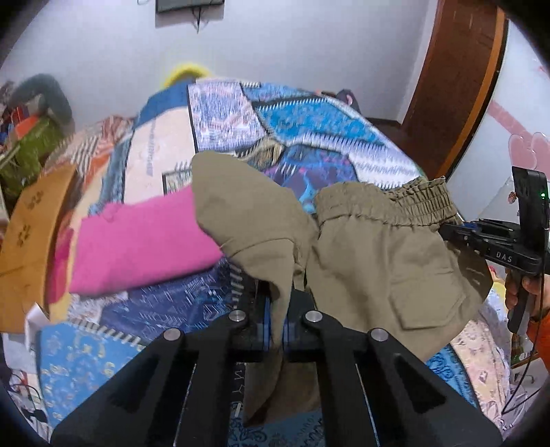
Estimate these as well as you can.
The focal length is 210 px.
[request] What's the camera's distance to the spot at 352,240? Measure in centimetres.
[reply] 16.0
[request] Is the spot at 426,84 further back in the scene than the spot at 153,159? Write 1 for yes and 0 for no.
[reply] 1
[request] Let me know the depth of the spot at 348,221. Measure in centimetres.
[reply] 17.5
[request] Quick check: how far is the spot at 426,84 from the spot at 352,240? Measure in centimetres.
[reply] 235.5
[request] Which is nearer in depth, the spot at 349,80 or the spot at 344,342?
[reply] spot at 344,342
[request] camera to the spot at 245,153 distance pls
Measure in centimetres.
[reply] 43.5
